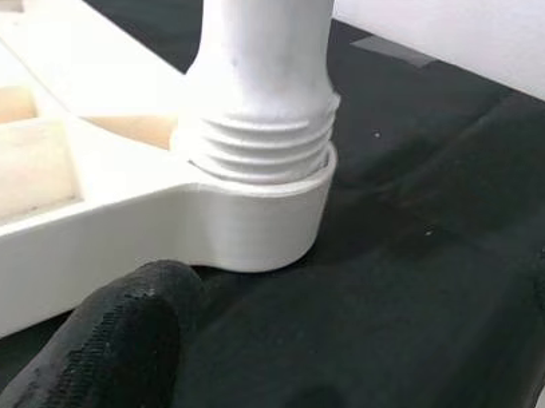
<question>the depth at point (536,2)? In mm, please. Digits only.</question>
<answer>367</answer>
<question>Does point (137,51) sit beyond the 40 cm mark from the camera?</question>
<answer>No.</answer>
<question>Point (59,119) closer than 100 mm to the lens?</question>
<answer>No.</answer>
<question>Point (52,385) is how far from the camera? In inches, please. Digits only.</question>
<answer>2.6</answer>
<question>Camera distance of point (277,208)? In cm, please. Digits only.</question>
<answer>18.1</answer>
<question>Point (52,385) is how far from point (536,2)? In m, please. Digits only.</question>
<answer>0.405</answer>
